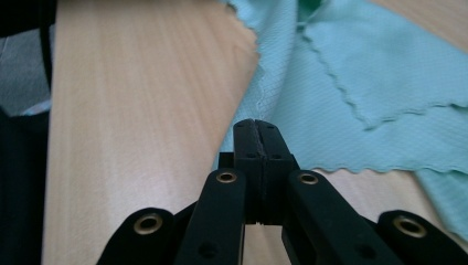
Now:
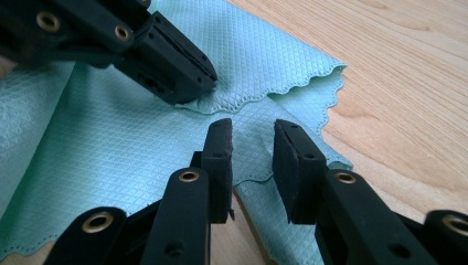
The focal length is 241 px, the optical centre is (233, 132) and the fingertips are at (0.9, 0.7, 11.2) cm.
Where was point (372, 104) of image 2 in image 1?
out of view
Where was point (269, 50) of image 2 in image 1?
[450, 66]
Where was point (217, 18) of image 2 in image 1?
[398, 31]
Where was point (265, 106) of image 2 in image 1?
[449, 112]
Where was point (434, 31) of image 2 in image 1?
out of view
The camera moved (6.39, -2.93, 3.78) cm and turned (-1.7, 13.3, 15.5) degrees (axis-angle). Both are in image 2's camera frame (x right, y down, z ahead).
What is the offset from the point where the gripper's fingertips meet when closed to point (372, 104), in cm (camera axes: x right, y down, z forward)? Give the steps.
Same point in image 1: out of view, so can't triangulate
Depth by eye ≈ 13.1 cm
Right of the camera = (x − centre x) × depth / focal length = (372 − 233) × 13.1 / 241 = 7.6 cm
Down from the camera = (y − centre y) × depth / focal length = (104 − 132) × 13.1 / 241 = -1.5 cm
From the fingertips = (right, down, depth) − fingertips = (7.6, -1.5, 13.1) − (0.9, 0.7, 11.2) = (6.7, -2.2, 1.9) cm
Between the fingers? no
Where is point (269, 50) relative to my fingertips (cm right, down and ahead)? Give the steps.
Same point in image 1: (450, 66)
Lens distortion: small
Corrected for the turn = (450, 66) rotated by (1.7, -13.3, -15.5) degrees = (346, 27)
Shift in x = 346 − 269 = 77 px
Pixels from centre = 346 − 233 = 113 px
Depth = (focal length × move right − pixels from centre × move ahead) / shift = (241 × 6.39 − 113 × 3.78) / 77 = (1539.99 − 427.14) / 77 = 1112.85 / 77 = 14.5 cm
Right of the camera = (x − centre x) × depth / focal length = (269 − 233) × 14.5 / 241 = 2.2 cm
Down from the camera = (y − centre y) × depth / focal length = (50 − 132) × 14.5 / 241 = -4.9 cm
From the fingertips = (right, down, depth) − fingertips = (2.2, -4.9, 14.5) − (0.9, 0.7, 11.2) = (1.3, -5.6, 3.3) cm
Between the fingers? no
